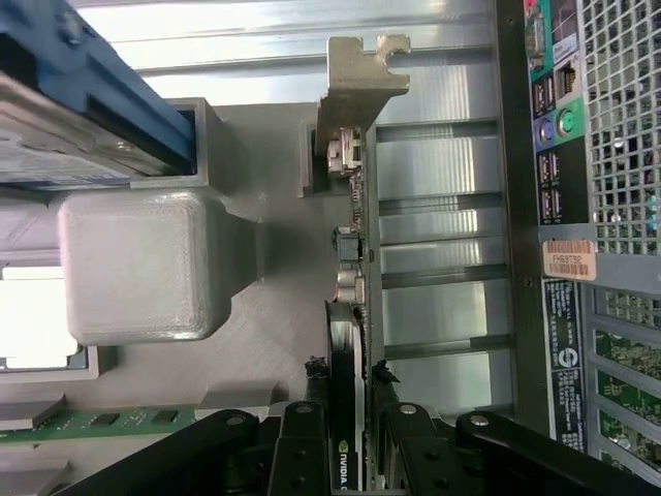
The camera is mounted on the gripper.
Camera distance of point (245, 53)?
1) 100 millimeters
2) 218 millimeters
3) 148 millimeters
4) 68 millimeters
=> 2)
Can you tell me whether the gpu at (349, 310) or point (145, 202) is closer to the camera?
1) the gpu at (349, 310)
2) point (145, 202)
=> 2)
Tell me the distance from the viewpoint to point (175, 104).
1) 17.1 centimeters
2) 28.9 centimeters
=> 1)
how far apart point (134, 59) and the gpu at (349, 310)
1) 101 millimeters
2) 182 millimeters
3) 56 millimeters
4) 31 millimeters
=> 2)
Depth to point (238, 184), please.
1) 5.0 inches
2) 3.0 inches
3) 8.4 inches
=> 3)
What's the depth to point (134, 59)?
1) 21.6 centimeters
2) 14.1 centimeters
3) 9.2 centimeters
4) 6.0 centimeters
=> 1)
